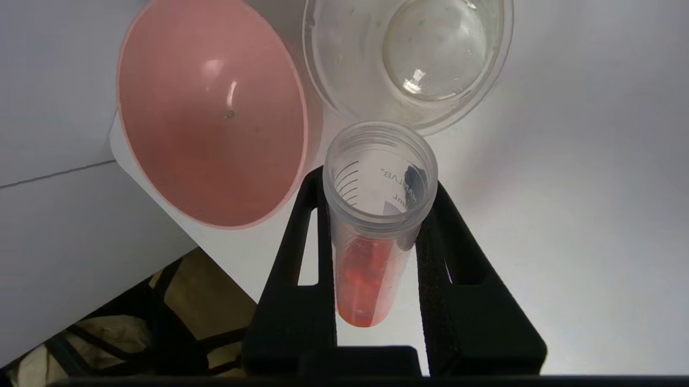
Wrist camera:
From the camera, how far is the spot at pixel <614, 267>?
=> 223 millimetres
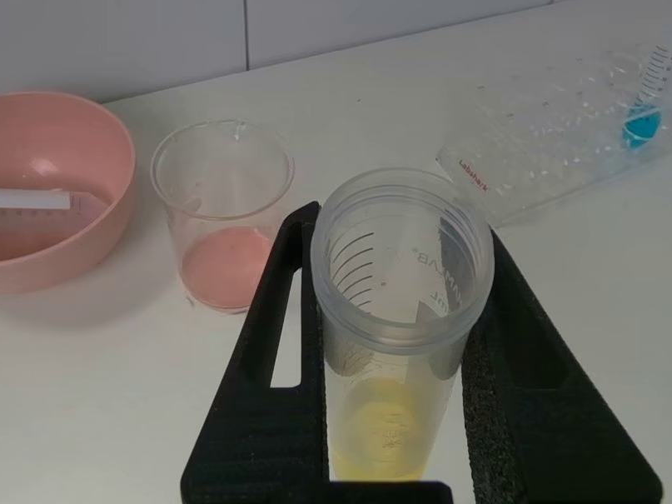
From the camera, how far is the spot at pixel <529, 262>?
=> 416 millimetres
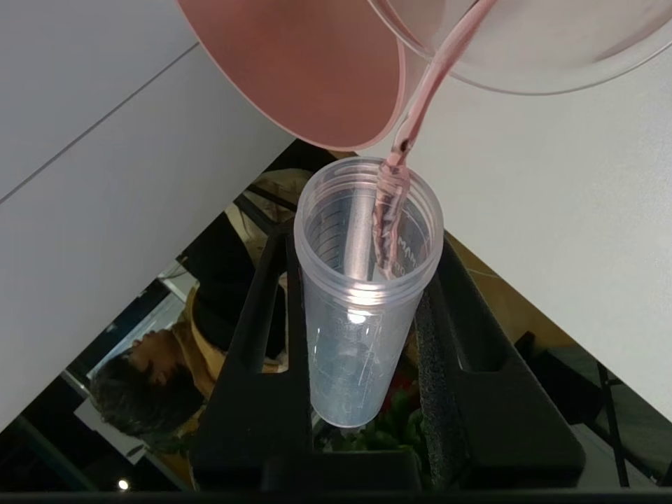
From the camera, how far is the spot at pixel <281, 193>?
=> 1058 millimetres
